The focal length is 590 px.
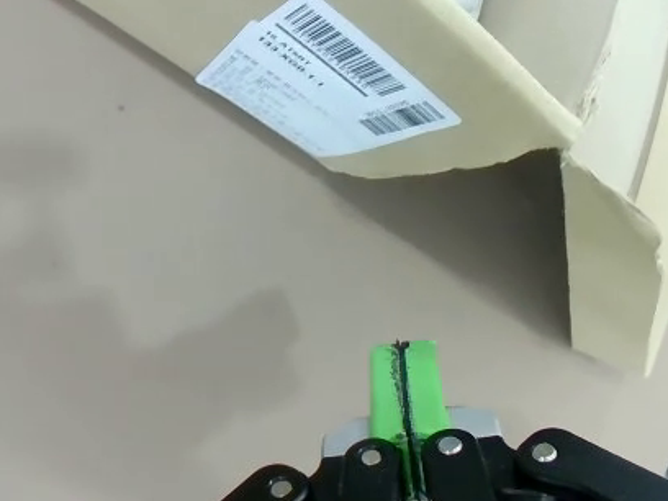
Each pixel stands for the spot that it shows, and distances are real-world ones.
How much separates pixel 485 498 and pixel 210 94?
0.162 meters

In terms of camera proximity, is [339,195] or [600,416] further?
[600,416]

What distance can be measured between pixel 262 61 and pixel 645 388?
12.96 inches

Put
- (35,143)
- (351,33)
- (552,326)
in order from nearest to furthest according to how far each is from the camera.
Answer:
(351,33)
(35,143)
(552,326)

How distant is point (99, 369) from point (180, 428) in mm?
38

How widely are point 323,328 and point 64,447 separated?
0.108 m

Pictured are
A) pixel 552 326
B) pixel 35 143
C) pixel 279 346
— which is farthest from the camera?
pixel 552 326

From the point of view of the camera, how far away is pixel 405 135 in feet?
0.500

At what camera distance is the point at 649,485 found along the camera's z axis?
8.6cm

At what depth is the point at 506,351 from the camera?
27.9cm

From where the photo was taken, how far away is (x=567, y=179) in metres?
0.135

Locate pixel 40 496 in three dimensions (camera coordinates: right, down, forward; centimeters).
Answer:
(-10.4, 8.7, 17.9)

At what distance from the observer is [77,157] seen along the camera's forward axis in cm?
18.0

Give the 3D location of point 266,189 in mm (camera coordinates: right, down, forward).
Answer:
(-25, -22, 214)

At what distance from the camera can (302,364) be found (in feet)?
0.741

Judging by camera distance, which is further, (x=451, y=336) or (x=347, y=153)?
(x=451, y=336)

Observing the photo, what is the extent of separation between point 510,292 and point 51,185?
20.8 centimetres

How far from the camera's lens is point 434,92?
0.420ft

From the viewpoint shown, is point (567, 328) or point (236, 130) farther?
point (567, 328)

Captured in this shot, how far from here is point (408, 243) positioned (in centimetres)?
24.6

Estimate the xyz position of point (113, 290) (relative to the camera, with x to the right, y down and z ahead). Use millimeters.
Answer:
(-74, 14, 190)

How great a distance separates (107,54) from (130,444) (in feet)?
0.446

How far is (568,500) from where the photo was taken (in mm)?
92
